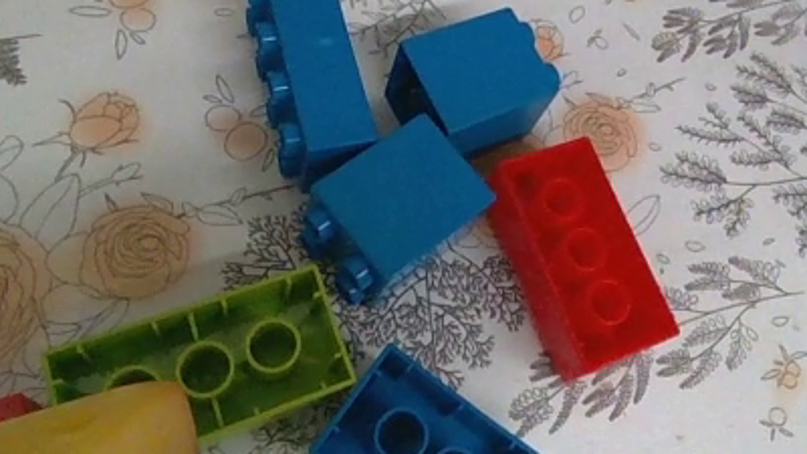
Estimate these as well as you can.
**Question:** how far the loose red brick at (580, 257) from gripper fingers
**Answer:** Around 13.4 cm

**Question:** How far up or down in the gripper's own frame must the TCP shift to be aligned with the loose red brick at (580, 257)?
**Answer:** Down by 6.0 cm

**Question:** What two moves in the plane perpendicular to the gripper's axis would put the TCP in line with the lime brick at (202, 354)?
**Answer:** Left by 7.7 cm and down by 6.0 cm

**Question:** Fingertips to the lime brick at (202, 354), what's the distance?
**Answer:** Around 12.4 cm

